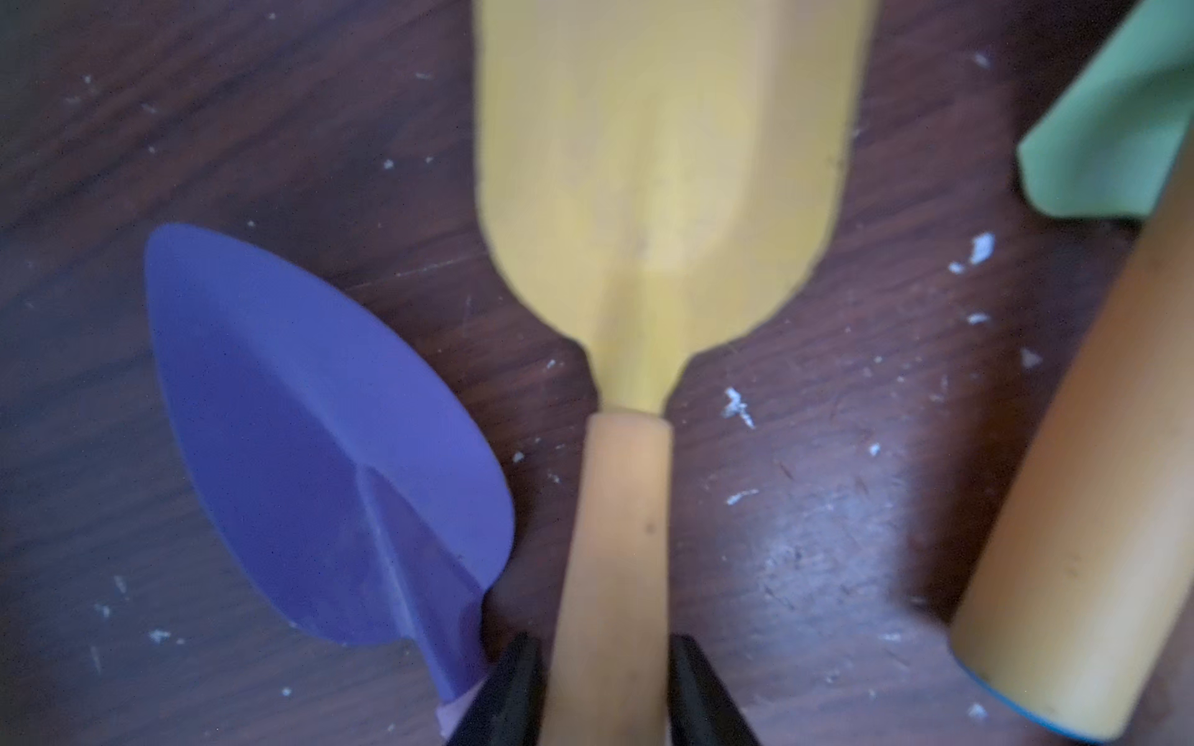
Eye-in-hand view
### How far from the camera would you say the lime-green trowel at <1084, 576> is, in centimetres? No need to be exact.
Maybe 7 cm.

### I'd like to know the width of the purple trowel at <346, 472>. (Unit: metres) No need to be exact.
0.07 m wide.

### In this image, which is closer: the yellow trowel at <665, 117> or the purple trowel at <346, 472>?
The yellow trowel.

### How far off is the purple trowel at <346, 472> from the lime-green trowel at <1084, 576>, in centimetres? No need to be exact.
About 15 cm.

